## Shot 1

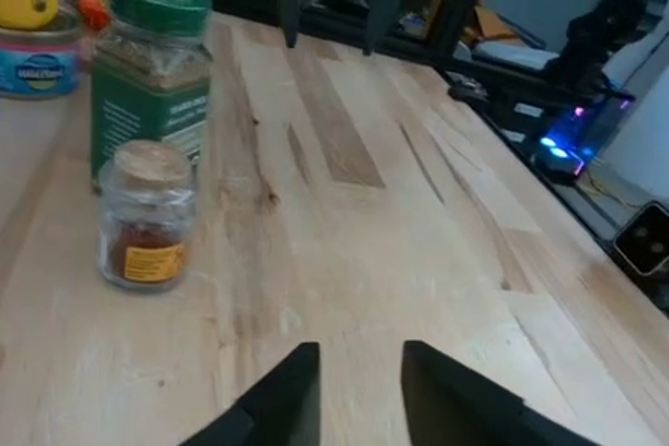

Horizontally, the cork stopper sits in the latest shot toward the left.
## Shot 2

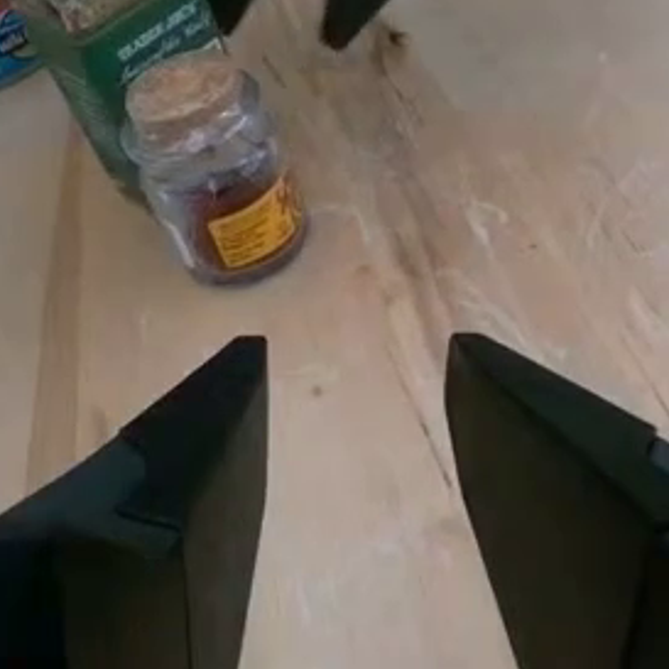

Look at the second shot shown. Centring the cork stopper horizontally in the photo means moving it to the right.
